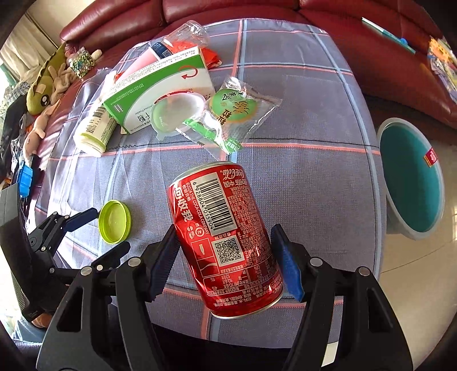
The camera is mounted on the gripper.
Prompt: Identify the one closer to the camera: the lid at pixel (114, 219) or the red aluminium cola can at pixel (221, 231). Answer in JSON.
Response: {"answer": "red aluminium cola can"}

Prompt: Find the true width of the red aluminium cola can at pixel (221, 231). [mm] Answer in JSON.
Response: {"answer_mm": 50}

